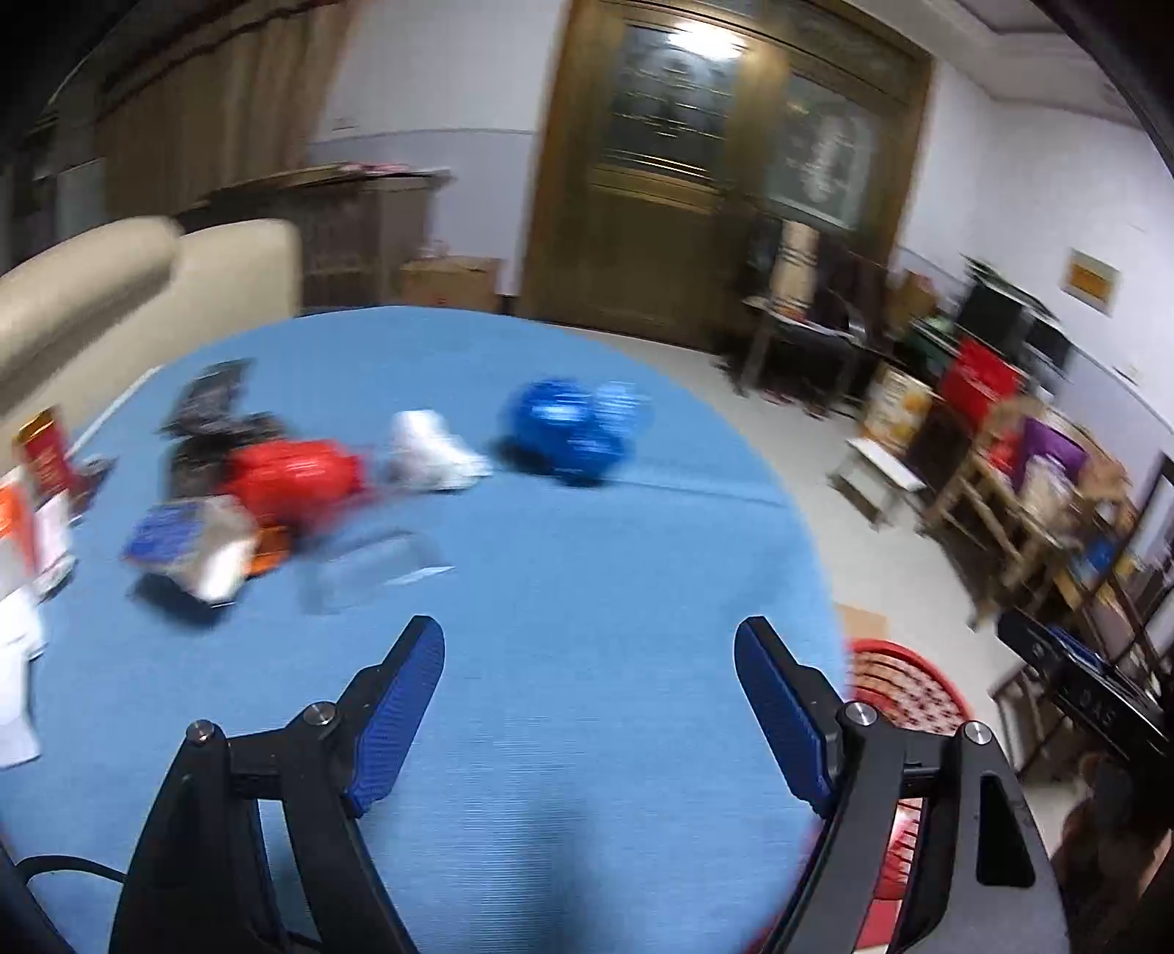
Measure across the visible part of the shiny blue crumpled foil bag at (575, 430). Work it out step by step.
Physical size ≈ 9.9 cm
Opposite edges: (508, 427), (633, 434)
Size in pixels = √((633 - 508)² + (434 - 427)²) = 125 px
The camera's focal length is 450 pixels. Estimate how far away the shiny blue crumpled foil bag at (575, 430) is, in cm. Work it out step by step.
Depth = focal length × physical size / size in pixels = 450 × 9.9 / 125 = 35.6 cm
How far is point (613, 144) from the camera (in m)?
1.878
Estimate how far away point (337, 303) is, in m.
1.782
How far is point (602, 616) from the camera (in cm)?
26.8
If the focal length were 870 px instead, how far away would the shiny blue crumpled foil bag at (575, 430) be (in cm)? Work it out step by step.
Depth = focal length × physical size / size in pixels = 870 × 9.9 / 125 = 68.9 cm
